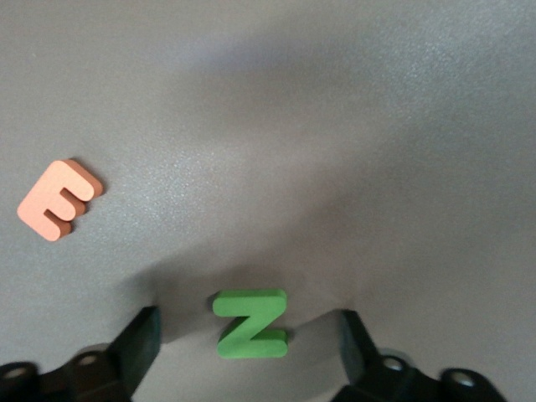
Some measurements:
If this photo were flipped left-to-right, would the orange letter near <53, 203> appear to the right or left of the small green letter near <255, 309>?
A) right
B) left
A)
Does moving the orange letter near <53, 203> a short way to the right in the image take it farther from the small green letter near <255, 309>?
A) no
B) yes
A)
